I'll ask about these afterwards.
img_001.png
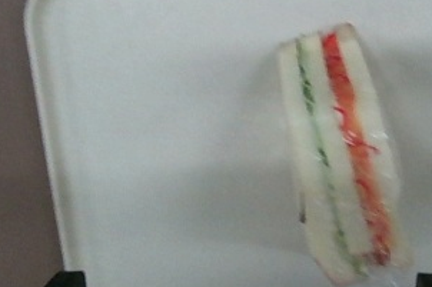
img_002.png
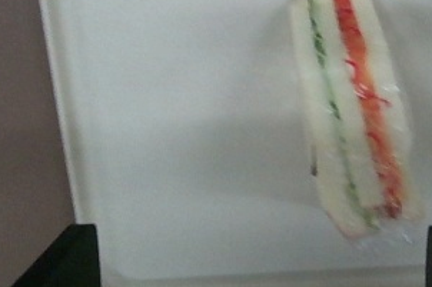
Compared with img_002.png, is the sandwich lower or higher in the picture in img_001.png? lower
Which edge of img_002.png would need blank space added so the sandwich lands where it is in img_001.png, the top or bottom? top
